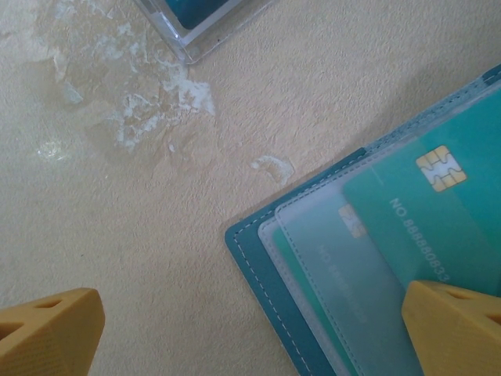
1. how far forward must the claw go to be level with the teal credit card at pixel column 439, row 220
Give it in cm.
0.7 cm
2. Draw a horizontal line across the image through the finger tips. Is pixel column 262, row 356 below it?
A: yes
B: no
A
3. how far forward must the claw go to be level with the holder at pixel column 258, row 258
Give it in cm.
1.5 cm
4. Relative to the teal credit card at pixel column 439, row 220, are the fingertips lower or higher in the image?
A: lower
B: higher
A
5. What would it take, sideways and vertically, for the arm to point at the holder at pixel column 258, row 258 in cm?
right by 0.3 cm; up by 0.3 cm
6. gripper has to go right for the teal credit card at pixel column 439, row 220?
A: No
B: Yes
B
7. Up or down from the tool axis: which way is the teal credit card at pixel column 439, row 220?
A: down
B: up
B
